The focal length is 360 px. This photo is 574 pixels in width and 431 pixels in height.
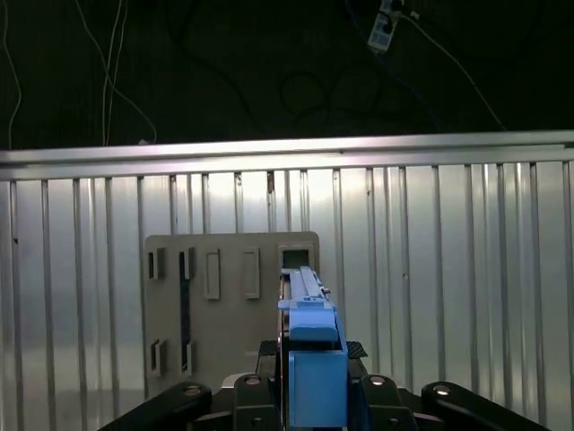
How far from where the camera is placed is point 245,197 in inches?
16.94

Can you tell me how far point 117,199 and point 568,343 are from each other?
1.876 feet

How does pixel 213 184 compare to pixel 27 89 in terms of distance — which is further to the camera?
pixel 27 89

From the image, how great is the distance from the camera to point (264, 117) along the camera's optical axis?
4.138ft

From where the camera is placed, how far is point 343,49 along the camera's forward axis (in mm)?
1253

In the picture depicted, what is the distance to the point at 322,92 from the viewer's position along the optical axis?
1256 mm

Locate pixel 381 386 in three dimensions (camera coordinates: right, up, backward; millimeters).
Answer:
(29, -50, -107)

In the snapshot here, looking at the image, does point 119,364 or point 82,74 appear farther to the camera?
point 82,74

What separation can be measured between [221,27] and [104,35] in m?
0.430

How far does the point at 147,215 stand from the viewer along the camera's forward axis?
0.432 m

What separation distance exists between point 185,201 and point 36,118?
1.215 metres

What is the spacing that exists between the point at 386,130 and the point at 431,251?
3.010 ft

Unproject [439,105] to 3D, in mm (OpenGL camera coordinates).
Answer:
(548, 408, -1253)

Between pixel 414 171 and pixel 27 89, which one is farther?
pixel 27 89

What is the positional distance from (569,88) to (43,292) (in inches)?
64.93

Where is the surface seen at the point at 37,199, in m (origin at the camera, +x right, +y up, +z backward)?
(-0.305, 0.026, -0.432)

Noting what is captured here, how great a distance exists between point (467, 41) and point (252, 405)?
1.503 meters

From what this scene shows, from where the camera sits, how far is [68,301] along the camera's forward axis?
1.416ft

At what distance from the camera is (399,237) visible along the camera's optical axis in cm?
42.8

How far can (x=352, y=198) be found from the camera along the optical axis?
42.9cm

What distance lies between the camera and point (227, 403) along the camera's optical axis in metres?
0.105
